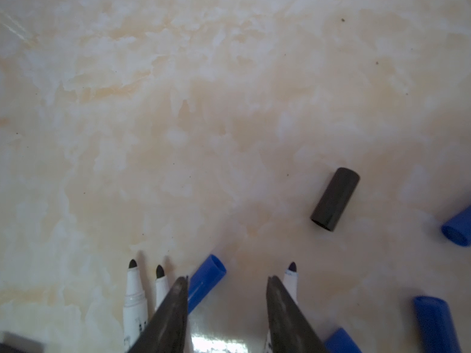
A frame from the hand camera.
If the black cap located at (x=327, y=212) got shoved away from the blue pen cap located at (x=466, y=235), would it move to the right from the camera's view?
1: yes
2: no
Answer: 2
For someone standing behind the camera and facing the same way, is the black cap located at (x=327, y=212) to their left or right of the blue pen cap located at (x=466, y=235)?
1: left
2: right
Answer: 1
